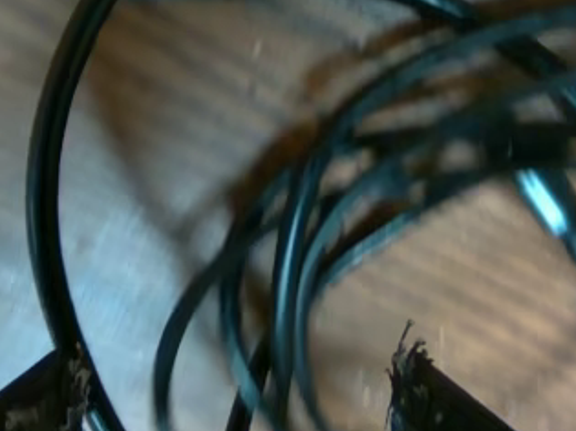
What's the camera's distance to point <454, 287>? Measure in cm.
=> 13.9 cm
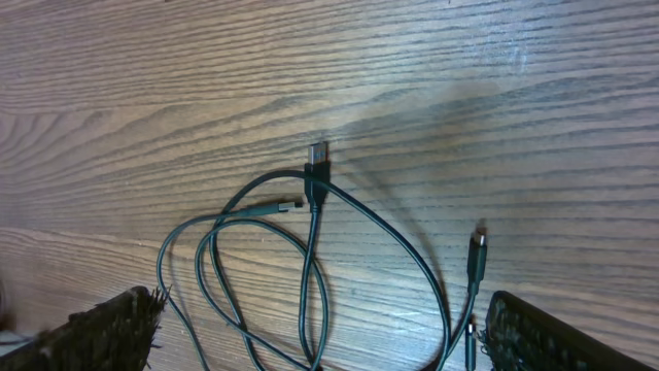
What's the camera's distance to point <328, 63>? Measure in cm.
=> 20.9 cm
